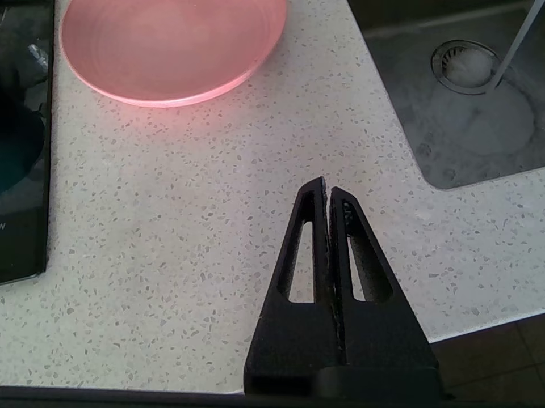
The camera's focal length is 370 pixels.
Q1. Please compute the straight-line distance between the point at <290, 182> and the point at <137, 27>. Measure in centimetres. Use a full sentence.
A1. distance from the point at <290, 182> to the point at <137, 27> is roughly 22.8 cm

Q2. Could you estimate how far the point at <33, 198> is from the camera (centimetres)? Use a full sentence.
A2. Relative to the camera, the point at <33, 198> sits at a depth of 29.5 cm.

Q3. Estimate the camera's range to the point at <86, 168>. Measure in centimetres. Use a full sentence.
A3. The z-distance from the camera to the point at <86, 168> is 30.2 cm.

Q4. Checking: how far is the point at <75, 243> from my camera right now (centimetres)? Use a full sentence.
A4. The point at <75, 243> appears at a camera distance of 27.9 cm.

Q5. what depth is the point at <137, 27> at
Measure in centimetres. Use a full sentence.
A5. The point at <137, 27> sits 36.5 cm from the camera.

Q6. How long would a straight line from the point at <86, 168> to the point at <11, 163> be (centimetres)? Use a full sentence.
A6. The point at <86, 168> and the point at <11, 163> are 6.6 cm apart.

